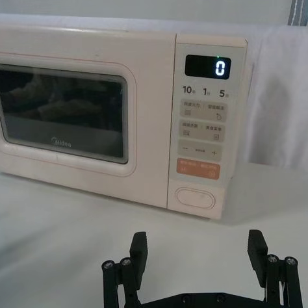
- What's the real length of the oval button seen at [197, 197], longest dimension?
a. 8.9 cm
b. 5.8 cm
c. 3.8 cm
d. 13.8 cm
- b
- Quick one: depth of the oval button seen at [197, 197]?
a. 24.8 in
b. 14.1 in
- b
